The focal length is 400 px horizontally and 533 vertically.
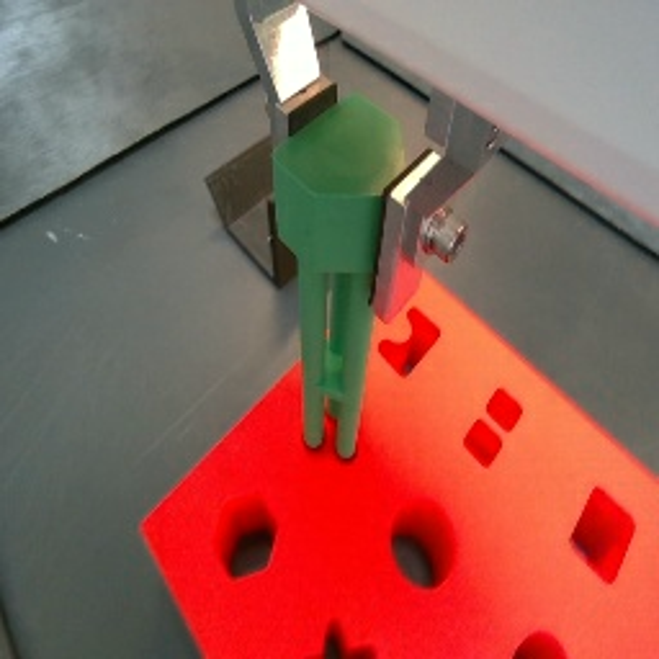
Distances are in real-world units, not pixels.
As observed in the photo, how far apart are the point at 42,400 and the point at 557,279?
0.446m

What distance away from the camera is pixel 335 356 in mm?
193

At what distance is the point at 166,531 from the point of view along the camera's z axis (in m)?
0.217

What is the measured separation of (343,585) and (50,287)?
12.85 inches

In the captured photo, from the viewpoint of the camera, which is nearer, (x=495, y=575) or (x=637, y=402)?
(x=495, y=575)

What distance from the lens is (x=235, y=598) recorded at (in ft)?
0.664

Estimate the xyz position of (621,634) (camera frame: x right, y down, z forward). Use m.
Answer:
(0.147, 0.111, 0.197)

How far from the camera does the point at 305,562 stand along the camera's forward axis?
21.1cm

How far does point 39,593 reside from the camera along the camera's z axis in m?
0.247

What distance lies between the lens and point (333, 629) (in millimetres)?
203

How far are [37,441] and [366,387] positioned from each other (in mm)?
242

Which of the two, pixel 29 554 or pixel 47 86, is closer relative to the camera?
pixel 29 554

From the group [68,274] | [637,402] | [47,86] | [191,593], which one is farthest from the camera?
[47,86]

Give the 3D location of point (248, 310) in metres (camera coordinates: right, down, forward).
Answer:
(-0.064, -0.014, 0.351)

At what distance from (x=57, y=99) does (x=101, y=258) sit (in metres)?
0.146

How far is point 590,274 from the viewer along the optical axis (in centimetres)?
37.5

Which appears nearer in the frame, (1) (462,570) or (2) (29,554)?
(1) (462,570)

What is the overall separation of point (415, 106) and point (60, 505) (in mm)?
478

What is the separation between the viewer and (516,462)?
9.33 inches

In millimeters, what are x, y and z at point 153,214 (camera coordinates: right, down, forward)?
(-171, -89, 406)

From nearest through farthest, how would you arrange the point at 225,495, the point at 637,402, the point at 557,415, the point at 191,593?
the point at 191,593 < the point at 225,495 < the point at 557,415 < the point at 637,402

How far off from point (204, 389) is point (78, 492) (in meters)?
0.099

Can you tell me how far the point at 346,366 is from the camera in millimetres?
178
